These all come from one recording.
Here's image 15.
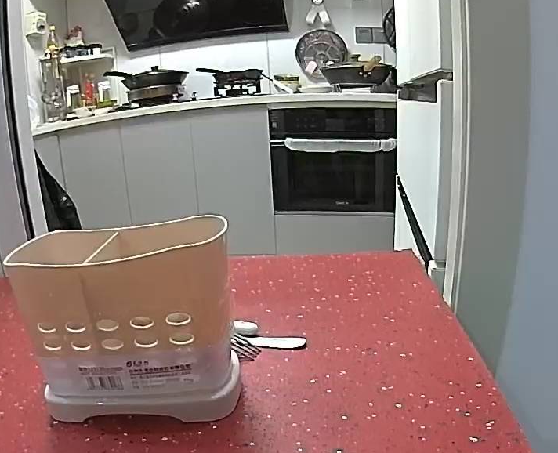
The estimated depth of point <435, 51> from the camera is 65.5 cm.
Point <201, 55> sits 247.8 cm from the camera.
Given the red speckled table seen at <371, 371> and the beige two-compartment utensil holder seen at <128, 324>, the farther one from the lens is the red speckled table.
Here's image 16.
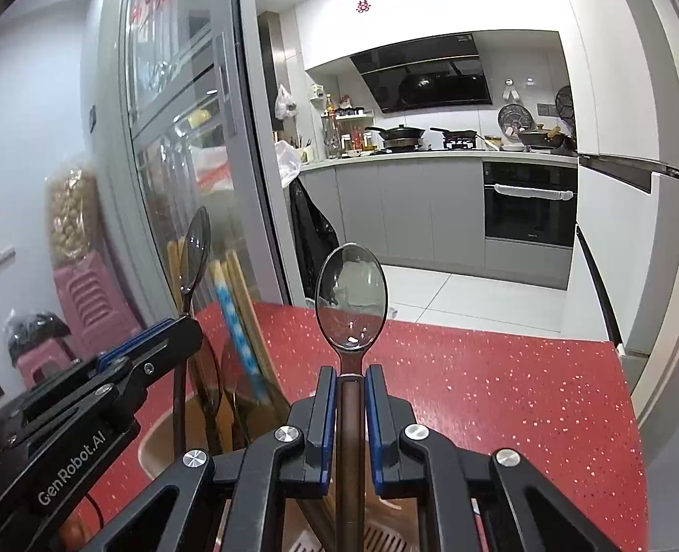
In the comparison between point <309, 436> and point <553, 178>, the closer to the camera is point <309, 436>.
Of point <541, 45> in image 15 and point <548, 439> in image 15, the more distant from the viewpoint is point <548, 439> in image 15.
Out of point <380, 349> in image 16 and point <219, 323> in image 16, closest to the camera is point <380, 349> in image 16.
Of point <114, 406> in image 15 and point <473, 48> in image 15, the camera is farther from point <473, 48> in image 15.
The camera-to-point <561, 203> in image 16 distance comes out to 127.5 cm.
